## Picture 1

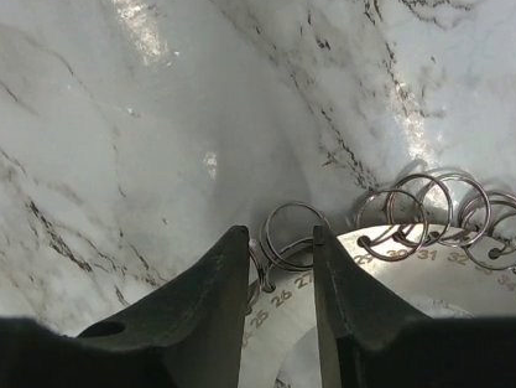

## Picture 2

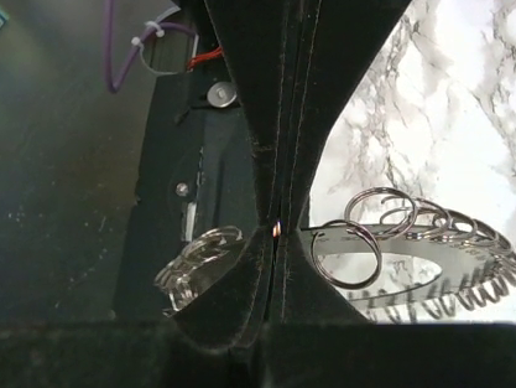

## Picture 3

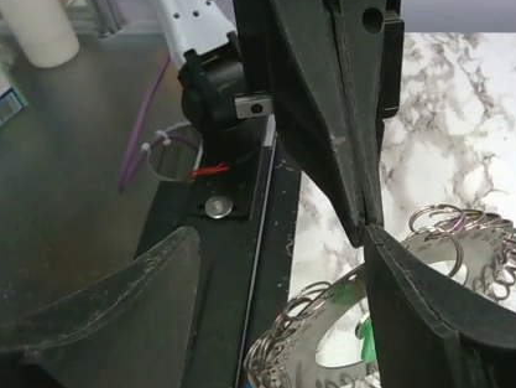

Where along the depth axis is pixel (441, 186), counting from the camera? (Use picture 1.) 15.3 centimetres
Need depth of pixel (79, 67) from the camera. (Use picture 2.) 55.2 centimetres
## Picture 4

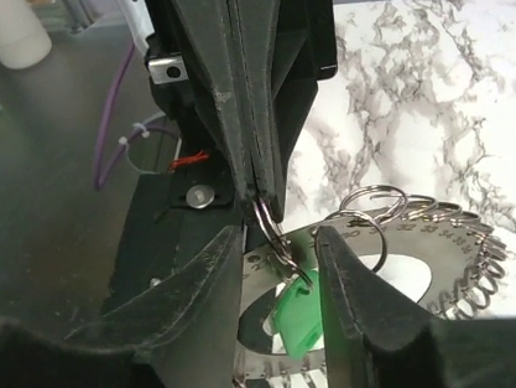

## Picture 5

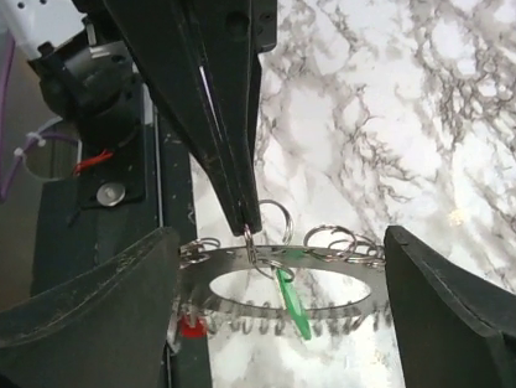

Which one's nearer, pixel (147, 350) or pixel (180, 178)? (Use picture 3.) Pixel (147, 350)
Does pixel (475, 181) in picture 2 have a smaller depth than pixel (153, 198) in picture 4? Yep
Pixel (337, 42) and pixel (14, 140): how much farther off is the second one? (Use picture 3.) 47.8 centimetres
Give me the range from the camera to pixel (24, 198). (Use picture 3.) 58.6 centimetres
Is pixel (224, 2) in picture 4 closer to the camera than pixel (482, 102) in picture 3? Yep
